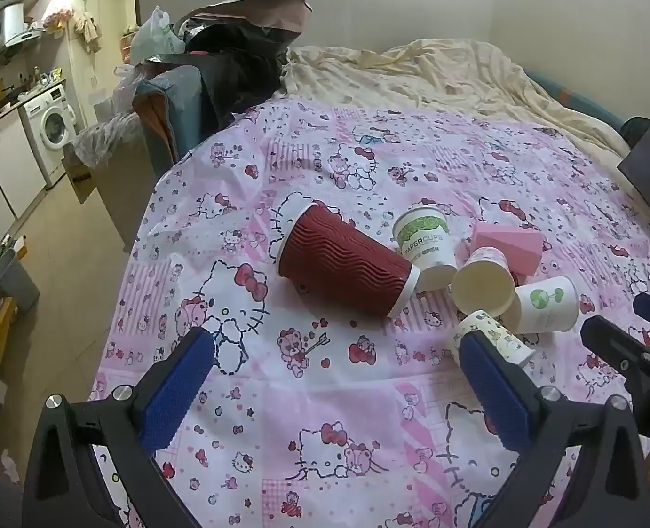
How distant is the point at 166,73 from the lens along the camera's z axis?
39.0cm

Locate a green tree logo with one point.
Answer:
(542, 302)

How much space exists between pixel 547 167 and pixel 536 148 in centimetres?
14.2

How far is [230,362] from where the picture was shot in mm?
242

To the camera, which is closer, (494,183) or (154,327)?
(154,327)

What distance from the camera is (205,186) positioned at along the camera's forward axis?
1.350 feet

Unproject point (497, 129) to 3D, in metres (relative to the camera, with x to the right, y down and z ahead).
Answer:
(0.544, -0.419, 0.722)

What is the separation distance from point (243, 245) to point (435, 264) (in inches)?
8.78

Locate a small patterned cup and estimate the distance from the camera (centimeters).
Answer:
(485, 280), 26.5 centimeters

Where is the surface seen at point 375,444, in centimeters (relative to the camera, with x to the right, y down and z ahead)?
(4.0, 15.3, 20.8)

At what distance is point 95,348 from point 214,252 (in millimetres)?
881

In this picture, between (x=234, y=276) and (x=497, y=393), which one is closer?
(x=497, y=393)

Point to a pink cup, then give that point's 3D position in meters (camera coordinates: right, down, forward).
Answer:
(508,248), at (0.232, -0.018, 0.314)

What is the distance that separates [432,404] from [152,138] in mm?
552

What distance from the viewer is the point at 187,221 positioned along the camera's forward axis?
37.3 cm

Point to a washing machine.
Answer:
[52, 130]

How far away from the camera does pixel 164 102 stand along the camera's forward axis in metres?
0.358

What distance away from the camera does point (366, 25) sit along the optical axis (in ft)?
3.757

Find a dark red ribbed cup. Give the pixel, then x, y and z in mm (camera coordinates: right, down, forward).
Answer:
(344, 266), at (17, 3, 266)

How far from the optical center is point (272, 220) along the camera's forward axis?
0.383 meters

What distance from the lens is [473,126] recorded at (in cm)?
70.2

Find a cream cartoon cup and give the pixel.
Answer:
(494, 337)

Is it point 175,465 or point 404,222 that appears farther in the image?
point 404,222
